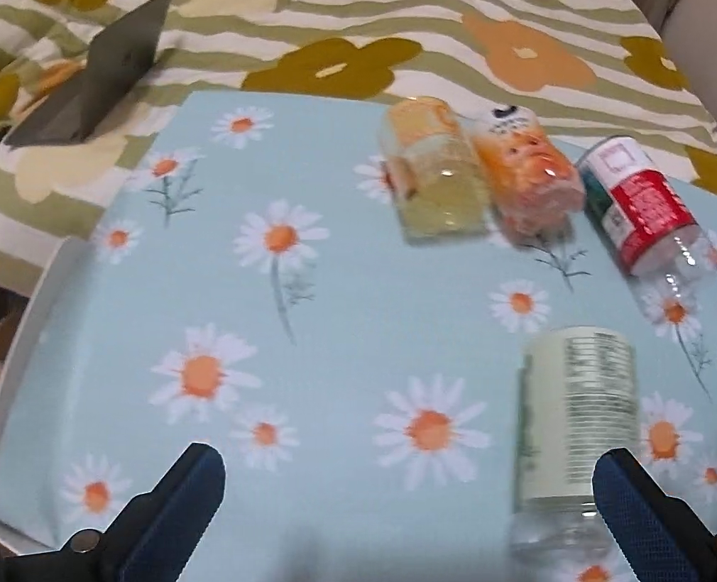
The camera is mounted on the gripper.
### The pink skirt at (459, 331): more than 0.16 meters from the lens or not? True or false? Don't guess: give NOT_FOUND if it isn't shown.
NOT_FOUND

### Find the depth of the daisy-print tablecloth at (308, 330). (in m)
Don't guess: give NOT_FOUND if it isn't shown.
0.255

